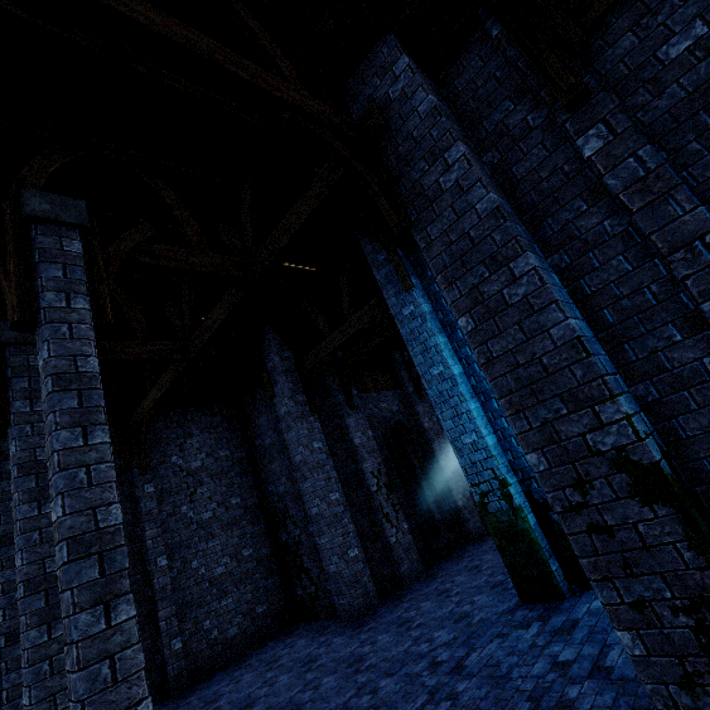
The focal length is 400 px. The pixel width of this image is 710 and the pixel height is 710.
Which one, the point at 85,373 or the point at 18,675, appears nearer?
the point at 85,373

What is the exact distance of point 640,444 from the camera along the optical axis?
3384 millimetres

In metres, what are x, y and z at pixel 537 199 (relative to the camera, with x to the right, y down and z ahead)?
(1.97, -1.68, 4.38)

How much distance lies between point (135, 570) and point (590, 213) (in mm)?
12386

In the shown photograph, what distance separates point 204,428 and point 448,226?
443 inches

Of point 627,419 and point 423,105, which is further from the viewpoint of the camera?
point 423,105

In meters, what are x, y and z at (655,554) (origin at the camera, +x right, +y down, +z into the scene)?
(2.40, 1.59, 3.33)

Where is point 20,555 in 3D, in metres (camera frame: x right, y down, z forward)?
(-4.64, 2.78, 5.53)

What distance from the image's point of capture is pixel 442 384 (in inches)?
328

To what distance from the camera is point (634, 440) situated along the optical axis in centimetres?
341

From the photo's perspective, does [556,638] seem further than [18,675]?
No

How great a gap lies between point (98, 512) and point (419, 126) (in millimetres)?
5394

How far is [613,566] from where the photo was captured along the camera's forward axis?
3.53 meters

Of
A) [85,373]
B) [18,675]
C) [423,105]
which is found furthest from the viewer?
[18,675]

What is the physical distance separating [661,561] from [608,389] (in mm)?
1393

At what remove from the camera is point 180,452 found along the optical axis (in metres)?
12.4

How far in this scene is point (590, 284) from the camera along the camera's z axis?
160 inches

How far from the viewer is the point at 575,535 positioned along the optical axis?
3727 mm

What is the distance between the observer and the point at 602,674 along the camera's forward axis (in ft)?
15.3

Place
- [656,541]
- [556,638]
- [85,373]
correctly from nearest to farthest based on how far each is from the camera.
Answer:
[656,541] < [85,373] < [556,638]

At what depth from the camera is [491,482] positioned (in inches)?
301

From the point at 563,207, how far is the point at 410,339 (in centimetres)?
490

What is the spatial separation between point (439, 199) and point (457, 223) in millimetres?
395
